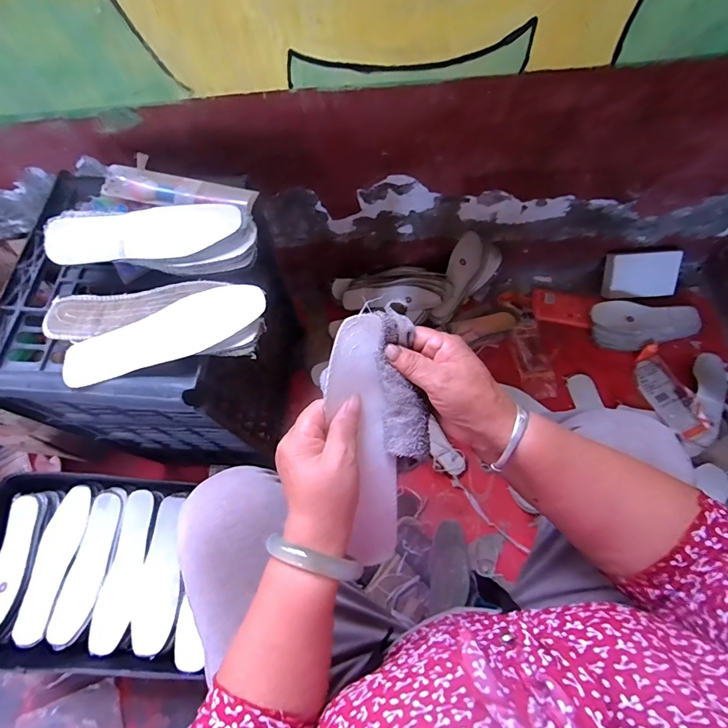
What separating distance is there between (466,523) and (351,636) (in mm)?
464

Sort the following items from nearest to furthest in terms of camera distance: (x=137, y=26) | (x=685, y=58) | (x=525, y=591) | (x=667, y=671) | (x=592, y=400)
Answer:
(x=667, y=671)
(x=525, y=591)
(x=137, y=26)
(x=685, y=58)
(x=592, y=400)

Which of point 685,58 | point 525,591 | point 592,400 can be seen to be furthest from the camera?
point 592,400

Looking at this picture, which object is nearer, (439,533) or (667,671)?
(667,671)

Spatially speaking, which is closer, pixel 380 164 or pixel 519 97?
pixel 519 97

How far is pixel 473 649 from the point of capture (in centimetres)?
27.2

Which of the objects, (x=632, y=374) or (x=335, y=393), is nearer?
(x=335, y=393)

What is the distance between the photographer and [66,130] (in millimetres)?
632

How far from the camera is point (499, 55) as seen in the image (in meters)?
0.558

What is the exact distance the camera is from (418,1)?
0.513 meters

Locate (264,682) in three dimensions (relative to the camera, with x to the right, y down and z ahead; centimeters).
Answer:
(-6.5, 21.0, 27.1)

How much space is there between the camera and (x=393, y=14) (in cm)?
51.8

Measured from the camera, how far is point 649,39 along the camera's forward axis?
1.838 ft

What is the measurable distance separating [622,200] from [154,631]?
1.131 metres

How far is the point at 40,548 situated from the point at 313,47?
90.0cm

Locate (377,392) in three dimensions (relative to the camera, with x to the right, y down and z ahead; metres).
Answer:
(0.011, 0.024, 0.347)

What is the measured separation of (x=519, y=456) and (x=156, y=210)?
1.595ft

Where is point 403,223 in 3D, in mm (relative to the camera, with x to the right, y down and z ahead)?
(82, -291, 853)

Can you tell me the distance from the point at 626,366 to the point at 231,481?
2.992ft

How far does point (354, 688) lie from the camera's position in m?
0.288

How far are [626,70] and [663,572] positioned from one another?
25.89 inches

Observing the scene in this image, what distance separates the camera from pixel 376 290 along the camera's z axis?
92.8 centimetres

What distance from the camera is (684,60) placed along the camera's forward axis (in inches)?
23.33
